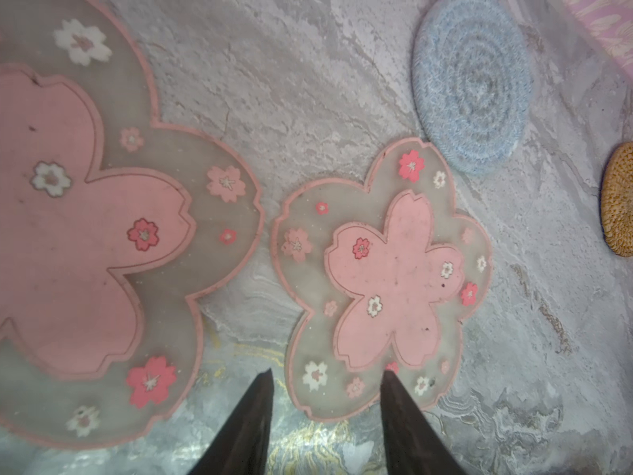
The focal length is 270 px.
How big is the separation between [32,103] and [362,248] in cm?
14.0

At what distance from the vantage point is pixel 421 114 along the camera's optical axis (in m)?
0.150

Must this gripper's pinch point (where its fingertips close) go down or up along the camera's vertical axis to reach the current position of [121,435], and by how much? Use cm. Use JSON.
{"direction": "down", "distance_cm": 2.3}

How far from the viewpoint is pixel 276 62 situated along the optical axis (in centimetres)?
12.2

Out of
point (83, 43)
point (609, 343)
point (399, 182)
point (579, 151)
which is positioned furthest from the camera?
point (609, 343)

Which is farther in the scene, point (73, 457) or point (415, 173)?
point (415, 173)

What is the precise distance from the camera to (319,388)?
140mm

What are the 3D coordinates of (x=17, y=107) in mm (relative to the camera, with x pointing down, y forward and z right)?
(-40, 91, -98)

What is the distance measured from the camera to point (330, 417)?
5.66 inches

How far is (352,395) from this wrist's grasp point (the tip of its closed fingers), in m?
0.064

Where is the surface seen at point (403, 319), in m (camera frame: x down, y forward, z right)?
(0.046, 0.159, 0.053)

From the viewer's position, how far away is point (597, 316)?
250mm

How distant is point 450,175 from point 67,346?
19.8 cm

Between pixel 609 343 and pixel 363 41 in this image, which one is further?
pixel 609 343

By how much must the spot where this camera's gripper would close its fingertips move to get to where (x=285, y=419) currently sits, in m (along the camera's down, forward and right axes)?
(0.035, 0.040, -0.018)

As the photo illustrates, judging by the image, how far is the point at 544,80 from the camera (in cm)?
19.9

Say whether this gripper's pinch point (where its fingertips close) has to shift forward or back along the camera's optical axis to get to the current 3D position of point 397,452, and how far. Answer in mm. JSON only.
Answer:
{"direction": "back", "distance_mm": 20}

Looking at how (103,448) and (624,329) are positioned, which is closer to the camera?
(103,448)

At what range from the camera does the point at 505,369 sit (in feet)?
0.657

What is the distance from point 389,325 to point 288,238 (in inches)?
3.08

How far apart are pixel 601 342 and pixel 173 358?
1.234ft

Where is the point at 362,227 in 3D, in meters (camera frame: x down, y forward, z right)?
(-0.005, 0.143, 0.025)

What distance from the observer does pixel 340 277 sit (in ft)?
0.463

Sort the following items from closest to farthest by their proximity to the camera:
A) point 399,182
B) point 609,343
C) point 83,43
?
point 83,43, point 399,182, point 609,343

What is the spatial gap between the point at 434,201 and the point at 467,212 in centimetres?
3.2

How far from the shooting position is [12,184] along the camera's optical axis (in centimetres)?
9.2
